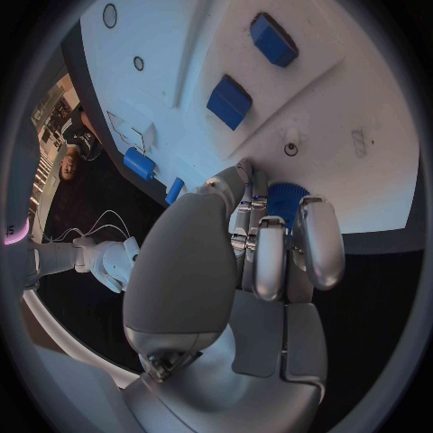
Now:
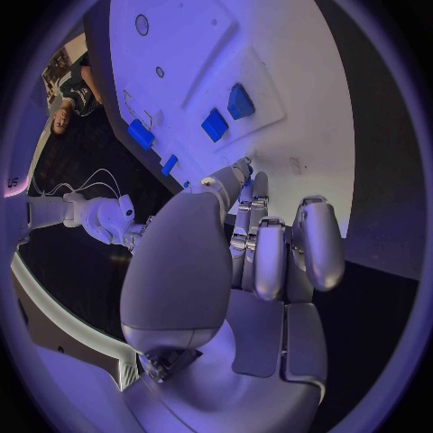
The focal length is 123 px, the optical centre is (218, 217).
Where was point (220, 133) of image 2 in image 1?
[242, 111]
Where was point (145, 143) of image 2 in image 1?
[144, 172]
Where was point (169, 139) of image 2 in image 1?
[169, 159]
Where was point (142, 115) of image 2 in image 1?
[133, 137]
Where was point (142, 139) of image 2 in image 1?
[139, 168]
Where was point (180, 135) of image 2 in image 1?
[182, 148]
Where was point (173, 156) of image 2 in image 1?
[178, 179]
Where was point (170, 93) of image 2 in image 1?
[157, 87]
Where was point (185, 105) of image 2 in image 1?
[179, 97]
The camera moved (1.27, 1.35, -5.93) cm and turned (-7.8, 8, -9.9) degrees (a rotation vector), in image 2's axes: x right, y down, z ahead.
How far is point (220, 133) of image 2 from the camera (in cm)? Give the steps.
Same point in image 1: (242, 111)
Lens distortion: too large to triangulate
Depth ≈ 11.2 cm
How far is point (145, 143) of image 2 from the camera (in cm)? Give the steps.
Same point in image 1: (144, 172)
Lens distortion: too large to triangulate
Depth ≈ 22.3 cm
